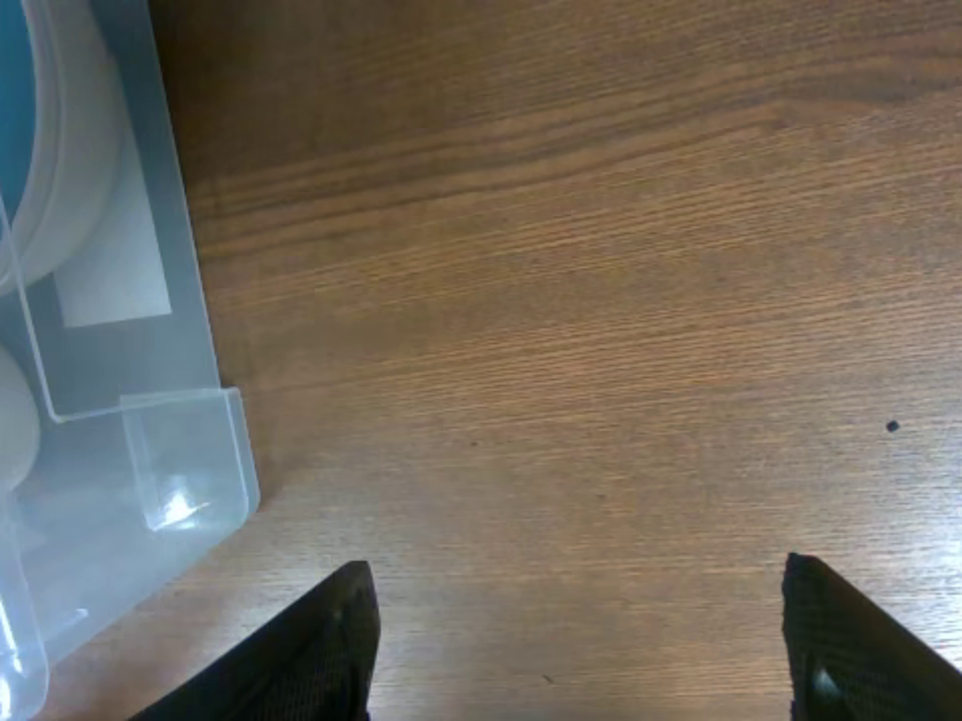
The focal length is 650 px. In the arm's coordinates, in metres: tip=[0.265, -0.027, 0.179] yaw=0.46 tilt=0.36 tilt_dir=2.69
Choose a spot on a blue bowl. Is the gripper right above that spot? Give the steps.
Blue bowl: pixel (7, 49)
Going straight down, the gripper lands at: (666, 377)
Offset right in the image ≈ -0.252 m
Offset up in the image ≈ 0.129 m
Image right, in the arm's axes = (cos(yaw), sin(yaw)) = (cos(0.46), sin(0.46)) = (0.896, 0.444)
Image up, in the arm's axes = (-sin(yaw), cos(yaw)) = (-0.444, 0.896)
Move = offset right * image right + offset up * image up = -0.252 * (0.896, 0.444) + 0.129 * (-0.444, 0.896) = (-0.283, 0.004) m
Target = tip + move = (0.265, -0.027) + (-0.283, 0.004) = (-0.018, -0.023) m
Length of the move = sqrt((-0.283)^2 + 0.004^2) = 0.283 m
Lined up (within 0.02 m)? 0.283 >= 0.02, so no
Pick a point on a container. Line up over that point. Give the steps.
Container: pixel (115, 439)
Going straight down, the gripper lands at: (666, 377)
Offset right in the image ≈ -0.258 m
Offset up in the image ≈ -0.037 m
Image right, in the arm's axes = (cos(yaw), sin(yaw)) = (cos(0.46), sin(0.46)) = (0.896, 0.444)
Image up, in the arm's axes = (-sin(yaw), cos(yaw)) = (-0.444, 0.896)
Move = offset right * image right + offset up * image up = -0.258 * (0.896, 0.444) + (-0.037) * (-0.444, 0.896) = (-0.215, -0.148) m
Target = tip + move = (0.265, -0.027) + (-0.215, -0.148) = (0.050, -0.175) m
Length of the move = sqrt((-0.215)^2 + (-0.148)^2) = 0.261 m
Already lined up (within 0.02 m)? 0.261 >= 0.02, so no
